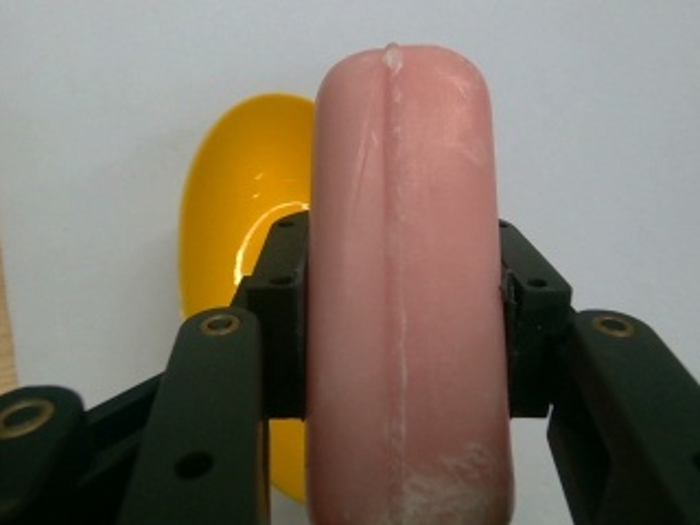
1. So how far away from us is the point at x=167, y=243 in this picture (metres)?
0.194 m.
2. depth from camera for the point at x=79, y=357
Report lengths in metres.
0.175 m.
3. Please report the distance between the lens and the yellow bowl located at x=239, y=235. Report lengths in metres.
0.165 m.
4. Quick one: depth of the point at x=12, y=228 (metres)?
0.191 m.
